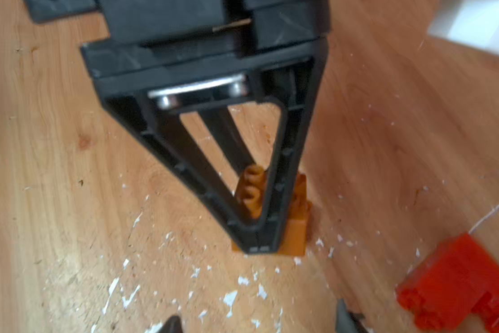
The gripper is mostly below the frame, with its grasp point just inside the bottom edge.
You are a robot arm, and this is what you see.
> How much further along its pointing direction must the tool tip go to reach the level of the glossy red lego at x=459, y=283 in cm? No need to be exact. Digits only.
8
> I'm aiming for the glossy red lego at x=459, y=283: left or right from here?
right
